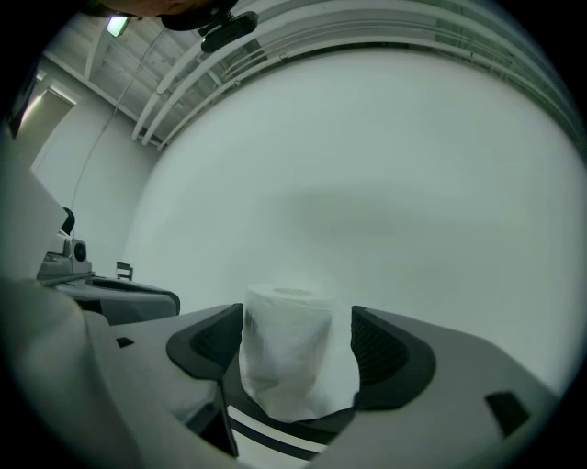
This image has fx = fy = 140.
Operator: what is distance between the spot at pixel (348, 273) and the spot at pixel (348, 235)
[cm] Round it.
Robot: 5
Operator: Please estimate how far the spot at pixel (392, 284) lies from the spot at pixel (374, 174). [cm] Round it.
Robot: 16
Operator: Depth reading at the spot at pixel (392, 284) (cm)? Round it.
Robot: 14
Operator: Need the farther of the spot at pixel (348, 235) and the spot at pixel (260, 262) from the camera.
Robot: spot at pixel (260, 262)
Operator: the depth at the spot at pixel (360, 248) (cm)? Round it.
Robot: 16
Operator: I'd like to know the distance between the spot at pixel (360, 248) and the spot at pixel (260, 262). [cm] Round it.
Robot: 14
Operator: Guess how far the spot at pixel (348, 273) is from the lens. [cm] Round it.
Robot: 16
